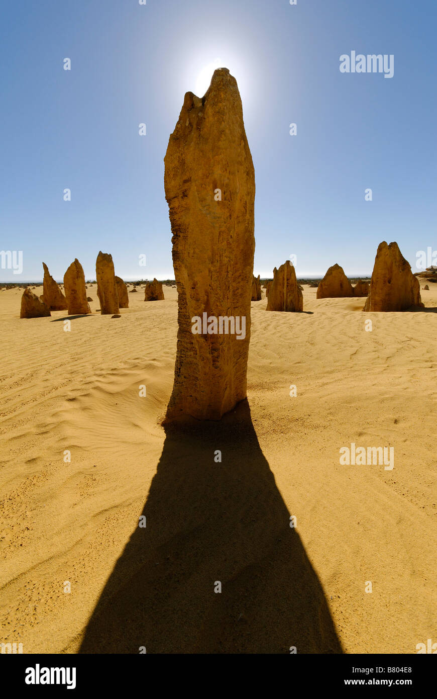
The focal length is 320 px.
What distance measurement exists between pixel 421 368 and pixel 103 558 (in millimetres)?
4725

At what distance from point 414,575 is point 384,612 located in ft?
1.03

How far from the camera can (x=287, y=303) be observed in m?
11.8

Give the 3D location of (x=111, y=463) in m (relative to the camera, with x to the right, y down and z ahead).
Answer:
(-0.92, 0.99, 2.75)

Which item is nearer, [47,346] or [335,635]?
[335,635]

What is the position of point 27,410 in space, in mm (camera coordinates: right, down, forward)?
(-2170, 693, 3611)

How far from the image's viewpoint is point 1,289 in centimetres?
4294

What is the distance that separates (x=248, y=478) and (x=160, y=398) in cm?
205

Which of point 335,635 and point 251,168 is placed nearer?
point 335,635

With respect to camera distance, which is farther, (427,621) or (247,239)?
(247,239)

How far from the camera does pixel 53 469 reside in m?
2.62

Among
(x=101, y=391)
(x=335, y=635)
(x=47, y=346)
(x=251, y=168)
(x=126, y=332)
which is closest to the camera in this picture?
(x=335, y=635)

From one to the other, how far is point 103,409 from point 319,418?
2516mm

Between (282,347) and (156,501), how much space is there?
14.4 feet

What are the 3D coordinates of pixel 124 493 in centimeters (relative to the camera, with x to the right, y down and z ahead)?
(-70, 108, 238)

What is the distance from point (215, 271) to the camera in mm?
3068

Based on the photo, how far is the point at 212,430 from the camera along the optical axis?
3.44 meters

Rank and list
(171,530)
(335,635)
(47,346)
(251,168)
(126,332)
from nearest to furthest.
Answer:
(335,635)
(171,530)
(251,168)
(47,346)
(126,332)

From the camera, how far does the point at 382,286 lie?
1030cm

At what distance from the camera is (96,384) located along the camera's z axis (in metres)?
4.29

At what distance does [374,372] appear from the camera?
4.71 m

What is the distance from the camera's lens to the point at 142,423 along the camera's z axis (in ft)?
12.1

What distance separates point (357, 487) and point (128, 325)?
7.86 metres
